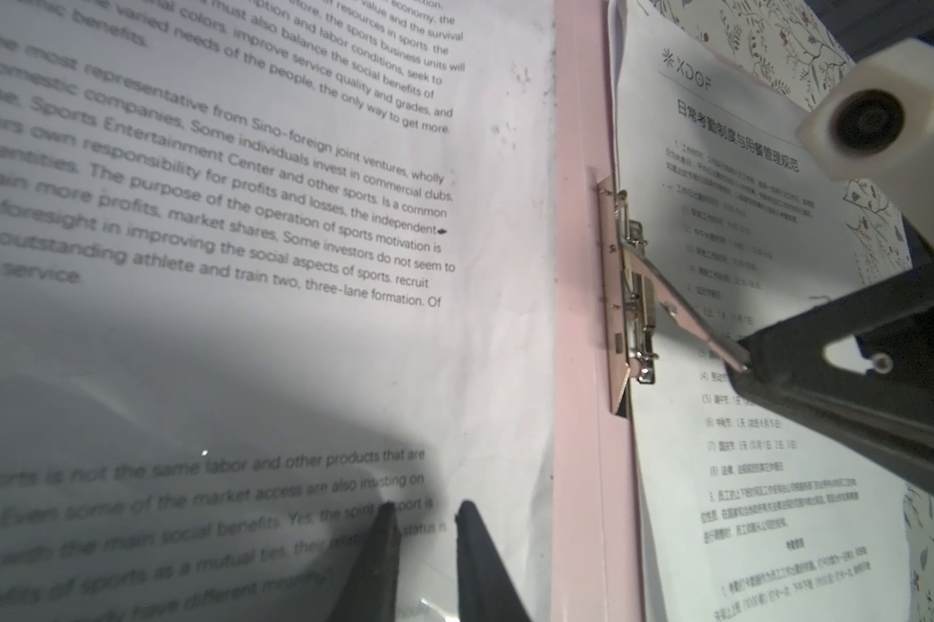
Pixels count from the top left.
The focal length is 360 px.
Advance the TCP 0.02 metres along its approach direction: would it remain short of the files at pixel (x=246, y=221)?
Answer: Yes
Tell me the sideways distance I'd have to cover to line up with the metal clip at pixel (x=633, y=287).
Answer: Estimate: 0.087 metres right.
Is the tool tip left of the logo header at pixel (x=687, y=70)?
Answer: Yes
Would the metal clip at pixel (x=633, y=287) remain out ahead of the end effector after it moves 0.1 metres forward?
Answer: No
In the wrist camera, up or down from the end effector centerline, how far is the files at pixel (x=246, y=221)?
Answer: Jog 0.068 metres up.
Left of the end effector or right of it, where's the files at pixel (x=246, y=221)?
Answer: Should be left.
How far ahead along the tool axis is the logo header at pixel (x=687, y=70) from the TCP?
Answer: 0.178 metres more.
